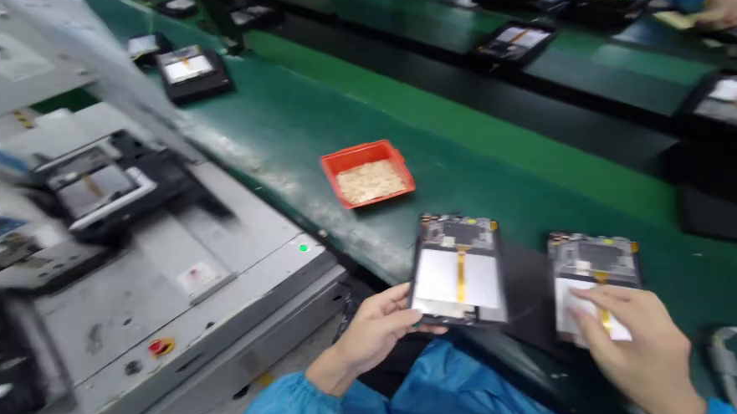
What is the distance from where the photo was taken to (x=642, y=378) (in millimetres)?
195

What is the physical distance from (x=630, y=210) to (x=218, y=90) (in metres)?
0.944

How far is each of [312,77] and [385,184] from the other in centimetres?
49.7

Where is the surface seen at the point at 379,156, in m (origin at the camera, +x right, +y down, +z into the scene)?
(0.021, -0.123, 0.491)

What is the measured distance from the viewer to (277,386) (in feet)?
0.962

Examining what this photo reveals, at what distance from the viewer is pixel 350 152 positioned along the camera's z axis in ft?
1.571

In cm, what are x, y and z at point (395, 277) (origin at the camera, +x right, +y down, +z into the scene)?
(4.2, 13.9, 38.9)

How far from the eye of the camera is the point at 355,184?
49.8 cm

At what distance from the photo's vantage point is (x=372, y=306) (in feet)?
1.008

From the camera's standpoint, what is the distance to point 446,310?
29.8 cm

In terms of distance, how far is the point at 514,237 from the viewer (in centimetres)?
38.7

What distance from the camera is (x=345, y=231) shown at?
0.470 meters

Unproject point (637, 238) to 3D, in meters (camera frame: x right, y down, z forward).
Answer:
(0.403, 0.062, 0.354)

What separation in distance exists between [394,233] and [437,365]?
323 mm

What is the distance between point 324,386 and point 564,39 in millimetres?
1165

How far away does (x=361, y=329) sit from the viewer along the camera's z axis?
0.924ft

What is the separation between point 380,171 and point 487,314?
350 millimetres
